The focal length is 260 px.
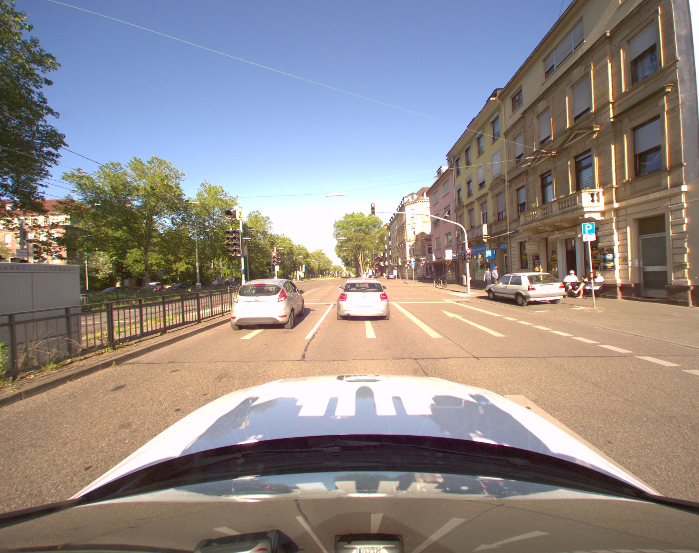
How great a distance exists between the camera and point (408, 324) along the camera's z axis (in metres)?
7.98

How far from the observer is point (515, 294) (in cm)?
1190

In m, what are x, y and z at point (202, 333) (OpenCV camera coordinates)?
(-4.14, 1.57, 7.12)

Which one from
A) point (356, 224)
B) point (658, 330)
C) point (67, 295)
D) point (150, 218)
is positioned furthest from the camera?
point (356, 224)

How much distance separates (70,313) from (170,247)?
4394 centimetres

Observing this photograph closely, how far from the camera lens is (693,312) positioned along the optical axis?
8.04 metres

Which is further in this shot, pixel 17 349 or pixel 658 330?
pixel 658 330

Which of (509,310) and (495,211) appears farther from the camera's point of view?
(495,211)

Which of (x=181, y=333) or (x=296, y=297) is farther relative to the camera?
(x=296, y=297)

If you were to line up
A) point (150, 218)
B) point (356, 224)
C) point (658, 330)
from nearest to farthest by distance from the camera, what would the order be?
point (658, 330)
point (150, 218)
point (356, 224)

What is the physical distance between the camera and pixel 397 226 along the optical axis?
66.5 meters

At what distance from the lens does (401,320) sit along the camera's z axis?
28.5 ft

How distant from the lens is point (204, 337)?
6611 millimetres

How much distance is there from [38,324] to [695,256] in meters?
17.3

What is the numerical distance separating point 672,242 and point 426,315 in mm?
9213

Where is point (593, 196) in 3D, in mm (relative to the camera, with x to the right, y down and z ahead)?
(11089, -3564, 12137)

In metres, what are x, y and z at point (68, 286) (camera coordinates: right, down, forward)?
(-5.11, 0.21, 4.67)

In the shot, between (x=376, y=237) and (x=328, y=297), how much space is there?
50605 mm

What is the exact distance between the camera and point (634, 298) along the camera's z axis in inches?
421

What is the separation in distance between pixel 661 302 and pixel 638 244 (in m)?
2.44

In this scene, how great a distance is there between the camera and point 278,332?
7028 millimetres

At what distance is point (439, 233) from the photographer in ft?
114

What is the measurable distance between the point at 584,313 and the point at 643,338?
3.42 m
